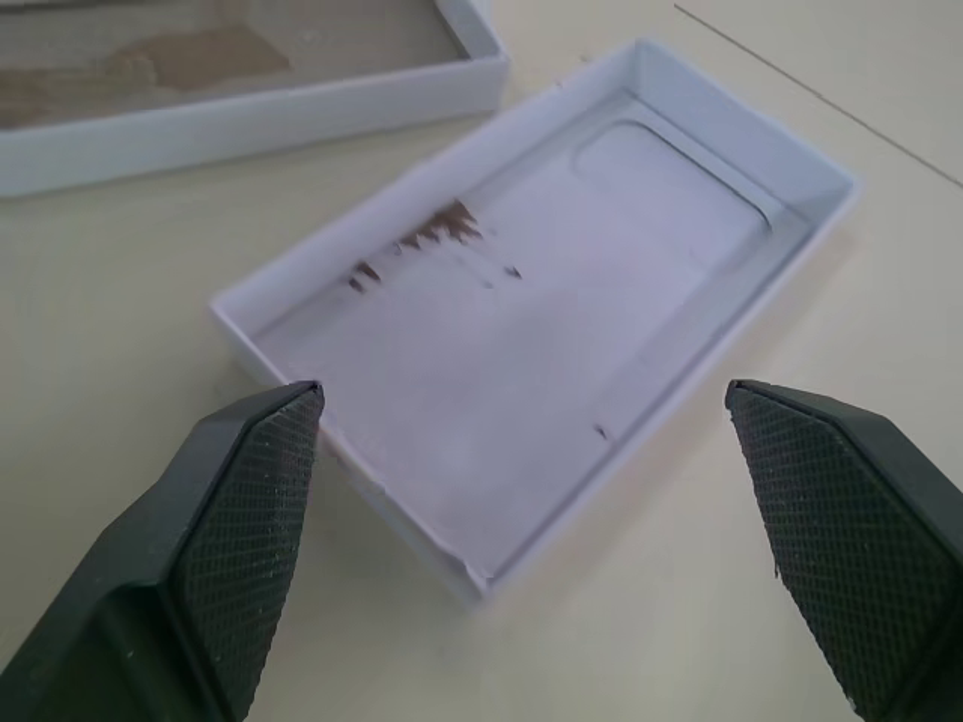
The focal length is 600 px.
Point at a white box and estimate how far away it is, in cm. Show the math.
Position in the image: (509, 339)
Edge pixels: (433, 159), (675, 406)
Span in pixels = sqrt((675 - 433)^2 + (406 - 159)^2) = 346 px
True span: about 10.8 cm
Distance from the camera = focal length * true span / span in pixels = 600 * 10.8 / 346 = 18.7 cm
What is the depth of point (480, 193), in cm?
21.2
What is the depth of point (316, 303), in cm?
18.1
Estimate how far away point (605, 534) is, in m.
0.16
